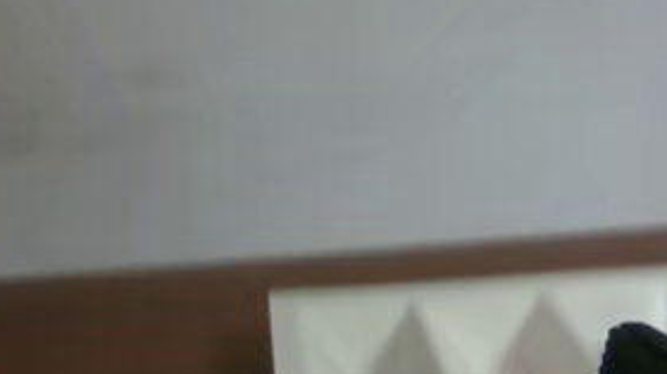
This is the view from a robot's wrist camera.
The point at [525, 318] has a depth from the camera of 0.525 meters.
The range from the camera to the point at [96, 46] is 0.611 meters.
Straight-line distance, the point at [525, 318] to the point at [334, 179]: 0.216 meters.
